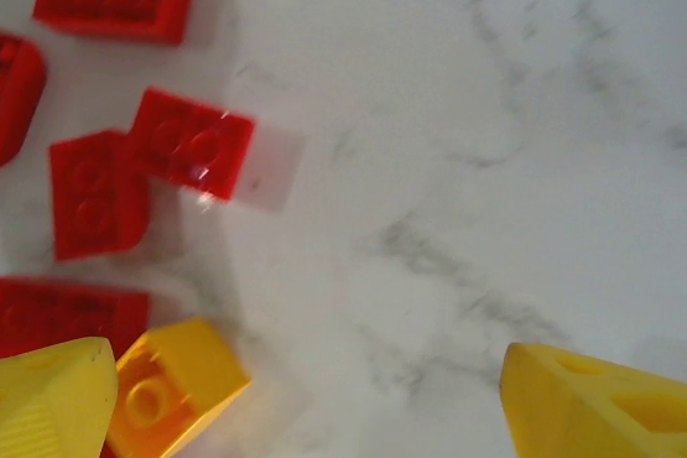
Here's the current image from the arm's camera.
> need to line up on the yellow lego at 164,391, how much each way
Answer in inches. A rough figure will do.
Left: 2 in / down: 2 in
